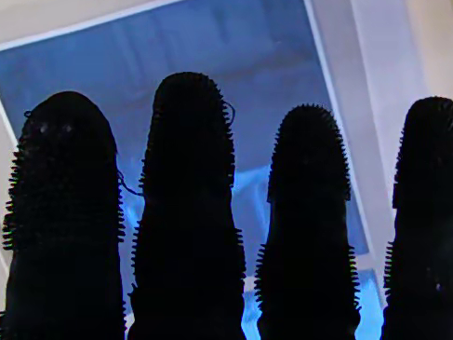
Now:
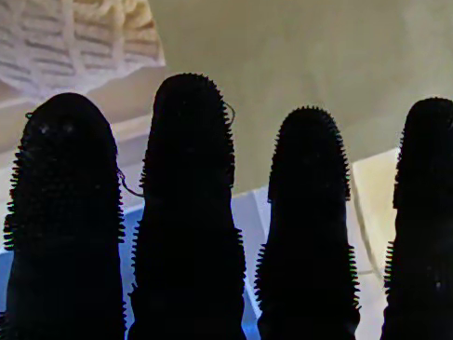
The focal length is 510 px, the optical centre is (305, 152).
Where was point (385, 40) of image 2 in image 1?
out of view
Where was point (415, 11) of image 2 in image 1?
out of view
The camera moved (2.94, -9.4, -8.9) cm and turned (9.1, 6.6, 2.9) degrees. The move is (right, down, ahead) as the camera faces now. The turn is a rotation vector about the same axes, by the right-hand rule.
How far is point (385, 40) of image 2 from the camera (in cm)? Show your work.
Match in image 1: out of view, so can't triangulate
Estimated depth ≈ 24.2 cm
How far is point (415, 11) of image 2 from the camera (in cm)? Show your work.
Match in image 1: out of view, so can't triangulate
Estimated depth ≈ 24.5 cm
